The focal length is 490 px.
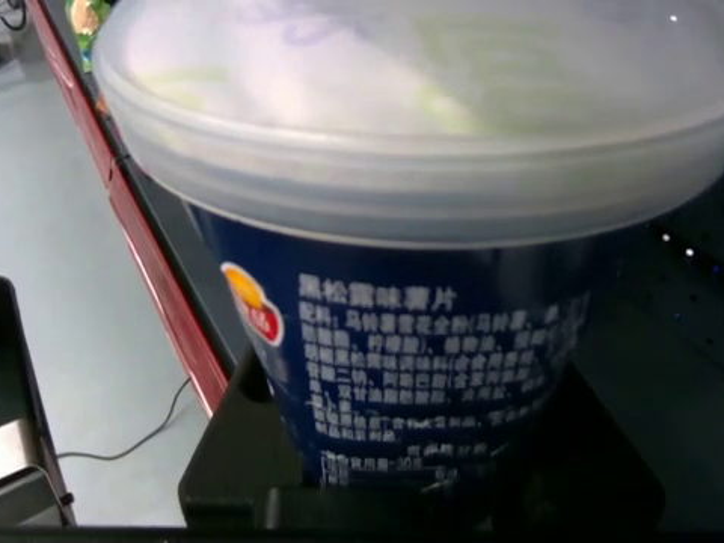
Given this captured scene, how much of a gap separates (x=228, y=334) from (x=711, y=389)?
1.122 feet

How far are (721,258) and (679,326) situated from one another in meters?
0.05

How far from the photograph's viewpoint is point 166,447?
3.889 ft

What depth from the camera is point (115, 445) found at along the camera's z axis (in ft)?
3.92

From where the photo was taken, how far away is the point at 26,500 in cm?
41.9

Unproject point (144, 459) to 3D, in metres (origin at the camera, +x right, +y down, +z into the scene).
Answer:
(-0.529, 0.455, 1.172)

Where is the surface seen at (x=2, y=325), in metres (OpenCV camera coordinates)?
(-0.389, 0.058, 0.517)

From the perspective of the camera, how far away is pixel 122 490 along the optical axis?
1133 millimetres

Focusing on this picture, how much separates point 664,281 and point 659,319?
0.092 feet

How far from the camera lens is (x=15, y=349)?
19.77 inches

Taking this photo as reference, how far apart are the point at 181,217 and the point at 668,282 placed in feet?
1.31

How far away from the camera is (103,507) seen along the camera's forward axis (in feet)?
3.66

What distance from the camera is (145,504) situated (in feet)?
3.64

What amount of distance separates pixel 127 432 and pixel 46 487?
0.87 meters

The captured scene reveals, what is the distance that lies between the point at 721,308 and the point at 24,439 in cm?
56.9

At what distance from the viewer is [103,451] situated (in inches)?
46.85

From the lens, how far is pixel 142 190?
1.559 feet

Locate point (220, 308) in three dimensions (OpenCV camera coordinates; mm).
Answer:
(-110, 29, 378)
